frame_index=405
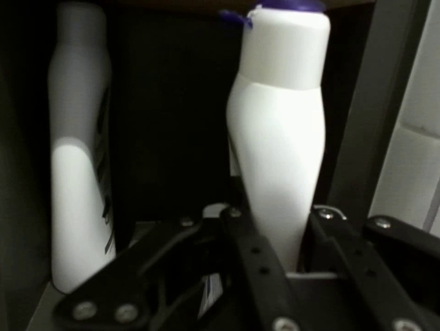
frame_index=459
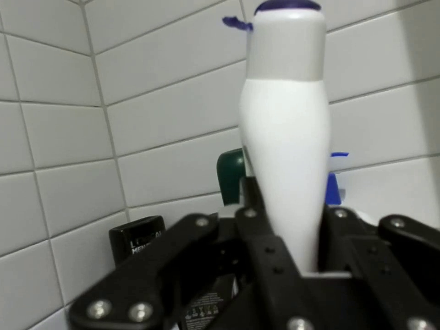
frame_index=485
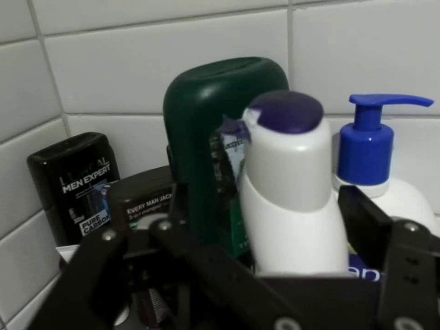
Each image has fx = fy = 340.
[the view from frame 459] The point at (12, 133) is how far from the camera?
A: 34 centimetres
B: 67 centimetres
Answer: A
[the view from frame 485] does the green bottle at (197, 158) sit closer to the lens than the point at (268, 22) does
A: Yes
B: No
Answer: A
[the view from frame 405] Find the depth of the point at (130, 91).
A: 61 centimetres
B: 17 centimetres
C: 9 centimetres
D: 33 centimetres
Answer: D
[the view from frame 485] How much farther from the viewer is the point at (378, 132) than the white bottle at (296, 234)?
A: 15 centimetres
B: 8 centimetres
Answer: B
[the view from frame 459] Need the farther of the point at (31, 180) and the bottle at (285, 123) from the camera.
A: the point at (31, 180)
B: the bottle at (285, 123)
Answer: A
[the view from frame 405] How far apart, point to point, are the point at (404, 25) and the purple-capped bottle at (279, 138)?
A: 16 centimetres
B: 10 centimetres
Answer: B
